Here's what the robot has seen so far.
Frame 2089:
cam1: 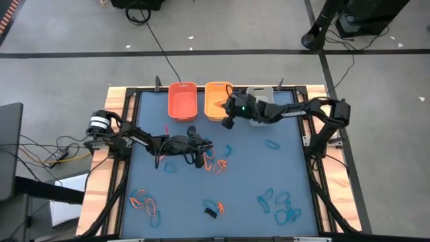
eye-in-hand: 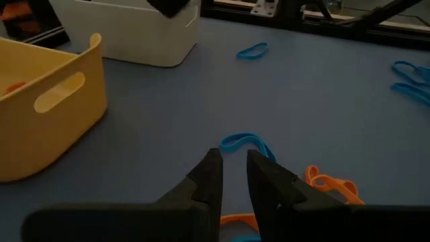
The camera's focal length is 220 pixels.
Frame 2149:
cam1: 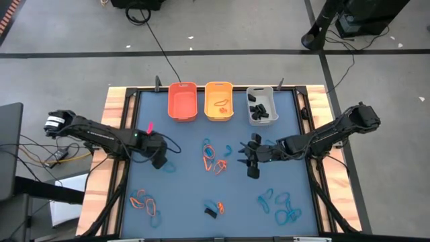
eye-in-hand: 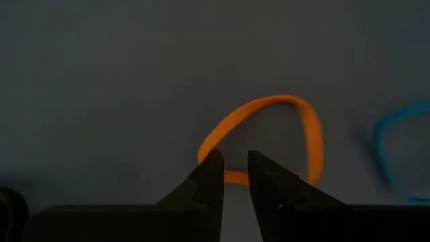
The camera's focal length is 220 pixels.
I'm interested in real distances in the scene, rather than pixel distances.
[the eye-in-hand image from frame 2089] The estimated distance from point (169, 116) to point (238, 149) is 87 mm.
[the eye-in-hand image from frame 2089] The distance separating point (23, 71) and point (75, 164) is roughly 166 mm.
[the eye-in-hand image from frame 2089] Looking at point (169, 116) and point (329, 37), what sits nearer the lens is point (169, 116).
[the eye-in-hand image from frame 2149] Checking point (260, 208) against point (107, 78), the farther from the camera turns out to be point (107, 78).
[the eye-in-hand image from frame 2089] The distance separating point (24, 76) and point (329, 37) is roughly 519 mm.
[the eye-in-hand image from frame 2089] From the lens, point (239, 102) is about 269 mm away.
